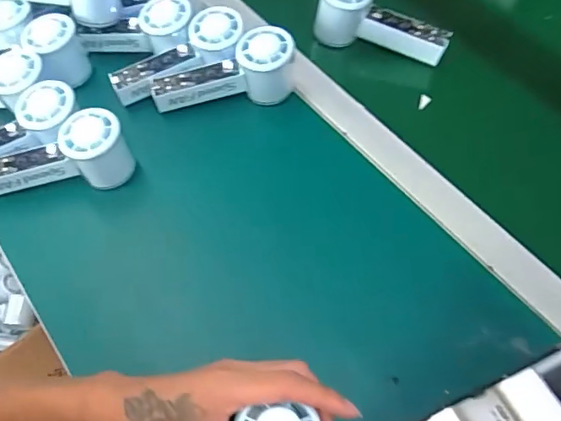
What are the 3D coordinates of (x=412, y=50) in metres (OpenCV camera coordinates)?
(0.145, -0.178, 0.572)

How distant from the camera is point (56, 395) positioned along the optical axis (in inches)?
12.70

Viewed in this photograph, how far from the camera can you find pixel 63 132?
43.7cm

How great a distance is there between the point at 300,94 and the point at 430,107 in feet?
0.548

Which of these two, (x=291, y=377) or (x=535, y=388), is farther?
(x=291, y=377)

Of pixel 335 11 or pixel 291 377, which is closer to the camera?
pixel 291 377

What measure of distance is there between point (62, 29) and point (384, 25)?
0.348 m

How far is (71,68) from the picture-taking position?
52.1 cm

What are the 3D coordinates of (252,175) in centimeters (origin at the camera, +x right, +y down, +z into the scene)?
(-3.1, -3.7, 52.5)

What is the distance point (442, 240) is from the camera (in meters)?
0.465

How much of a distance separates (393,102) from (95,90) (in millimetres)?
358

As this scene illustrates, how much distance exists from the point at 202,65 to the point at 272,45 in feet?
0.247

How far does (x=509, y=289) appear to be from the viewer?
1.429ft

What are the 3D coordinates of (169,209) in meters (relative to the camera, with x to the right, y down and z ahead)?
(-0.120, -0.001, 0.509)

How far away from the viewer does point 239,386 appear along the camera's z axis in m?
0.298

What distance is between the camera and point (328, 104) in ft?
1.767

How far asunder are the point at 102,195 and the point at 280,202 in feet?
0.615

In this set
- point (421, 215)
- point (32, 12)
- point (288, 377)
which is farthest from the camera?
point (32, 12)

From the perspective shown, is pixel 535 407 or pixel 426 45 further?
pixel 426 45

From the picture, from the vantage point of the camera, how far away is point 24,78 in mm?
469

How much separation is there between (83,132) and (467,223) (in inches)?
14.55

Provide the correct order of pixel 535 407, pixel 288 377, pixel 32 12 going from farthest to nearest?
1. pixel 32 12
2. pixel 288 377
3. pixel 535 407

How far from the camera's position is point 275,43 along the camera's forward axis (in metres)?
0.504
